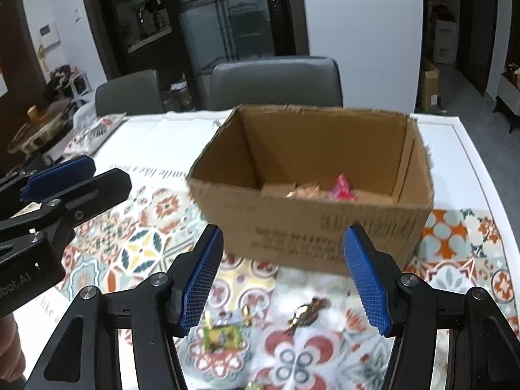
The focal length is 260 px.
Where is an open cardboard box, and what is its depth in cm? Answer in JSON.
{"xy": [322, 227], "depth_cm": 22.5}
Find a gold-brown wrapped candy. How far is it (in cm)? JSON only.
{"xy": [307, 313], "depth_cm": 25.1}
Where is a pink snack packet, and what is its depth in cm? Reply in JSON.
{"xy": [341, 188], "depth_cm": 35.7}
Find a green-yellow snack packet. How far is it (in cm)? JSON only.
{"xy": [222, 335], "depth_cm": 23.9}
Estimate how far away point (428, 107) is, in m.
1.306
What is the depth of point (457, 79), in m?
2.383
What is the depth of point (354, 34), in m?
1.145
